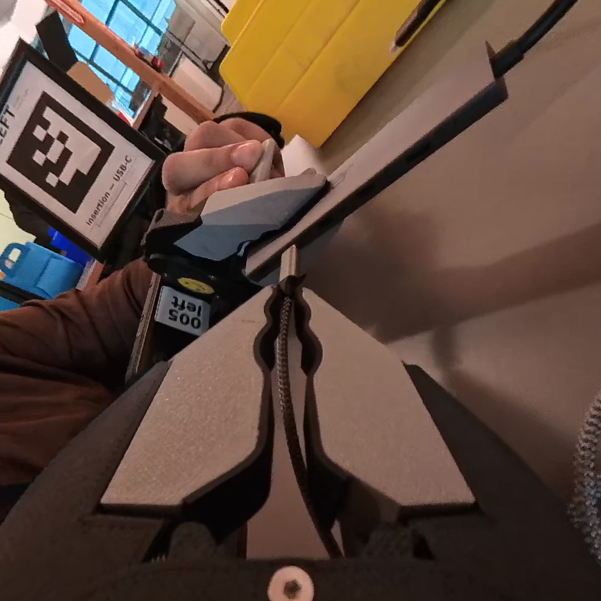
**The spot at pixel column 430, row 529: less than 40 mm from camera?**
No.

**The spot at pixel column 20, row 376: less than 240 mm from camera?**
No.

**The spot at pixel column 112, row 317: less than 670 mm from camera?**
Yes.

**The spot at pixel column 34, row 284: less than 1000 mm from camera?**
No.

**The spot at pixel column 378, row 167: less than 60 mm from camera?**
No.

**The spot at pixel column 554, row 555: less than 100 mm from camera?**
Yes.

